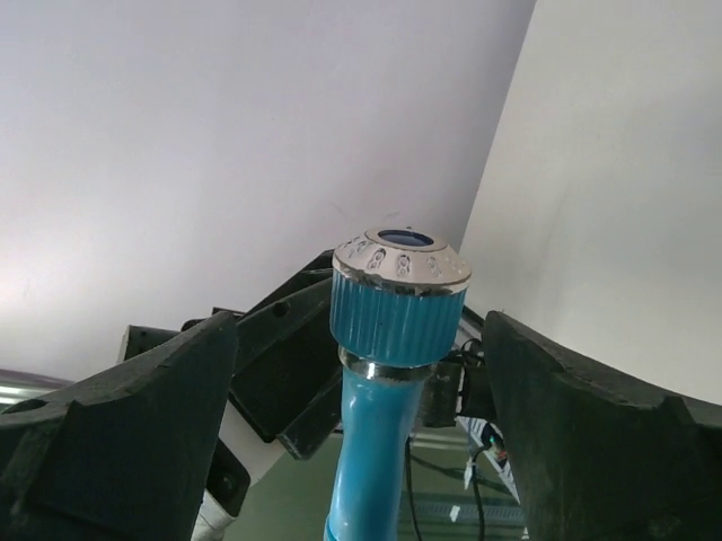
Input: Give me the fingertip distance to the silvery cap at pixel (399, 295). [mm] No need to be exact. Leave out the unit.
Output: 34
